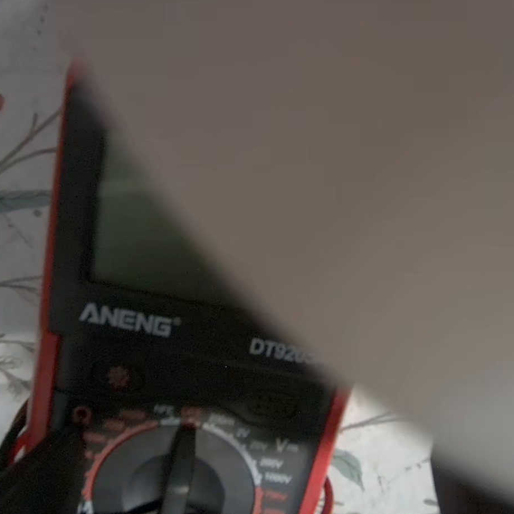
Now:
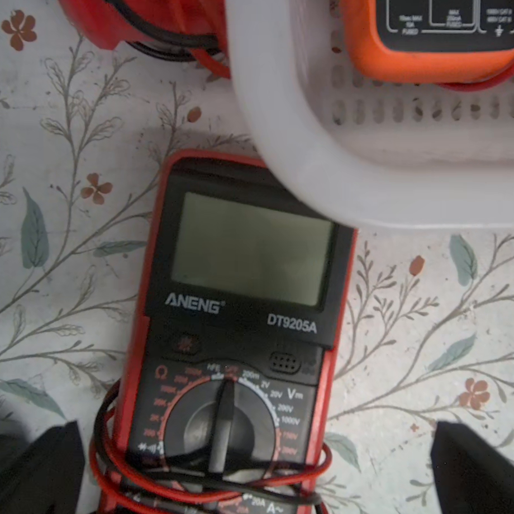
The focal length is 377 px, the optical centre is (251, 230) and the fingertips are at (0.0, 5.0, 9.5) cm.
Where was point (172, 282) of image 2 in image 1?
[93, 284]
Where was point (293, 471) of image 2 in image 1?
out of view
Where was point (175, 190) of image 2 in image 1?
[85, 132]
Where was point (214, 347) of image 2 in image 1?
[164, 382]
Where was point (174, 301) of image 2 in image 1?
[94, 316]
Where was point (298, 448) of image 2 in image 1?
[287, 508]
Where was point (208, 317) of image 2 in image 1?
[152, 341]
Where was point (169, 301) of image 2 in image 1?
[86, 316]
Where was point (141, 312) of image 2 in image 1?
[44, 326]
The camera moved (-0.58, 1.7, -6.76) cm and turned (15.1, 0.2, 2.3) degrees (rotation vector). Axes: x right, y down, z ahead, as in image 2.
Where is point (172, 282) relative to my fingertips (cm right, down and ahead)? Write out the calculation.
Match in image 1: (93, 284)
Lens distortion: small
Without the rotation = (93, 284) rotated by (-15.1, -0.2, -2.3) degrees = (83, 399)
Parallax in y = 399 - 282 = 117 px
Pixels from centre = 399 - 230 = 169 px
Depth = (focal length * move down - pixels from centre * move ahead) / parallax = (377 * 1.7 - 169 * (-6.76)) / 117 = (640.9 - (-1142.44)) / 117 = 1783.34 / 117 = 15.2 cm
Right of the camera = (x - centre x) * depth / focal length = (172 - 251) * 15.2 / 377 = -3.2 cm
Down from the camera = (y - centre y) * depth / focal length = (282 - 230) * 15.2 / 377 = 2.1 cm
From the fingertips = (right, down, depth) - fingertips = (-3.2, 2.1, 15.2) - (0.0, 5.0, 9.5) = (-3.2, -2.9, 5.7) cm
If I closed now, would that point be between the fingertips? no
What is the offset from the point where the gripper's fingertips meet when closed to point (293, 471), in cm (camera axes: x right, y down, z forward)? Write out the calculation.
Match in image 1: out of view, so can't triangulate
Depth: about 15.2 cm
Right of the camera: about 1.7 cm
Down from the camera: about 9.1 cm
From the fingertips = (right, down, depth) - fingertips = (1.7, 9.1, 15.2) - (0.0, 5.0, 9.5) = (1.7, 4.1, 5.7) cm
If I closed now, would that point be between the fingertips? no
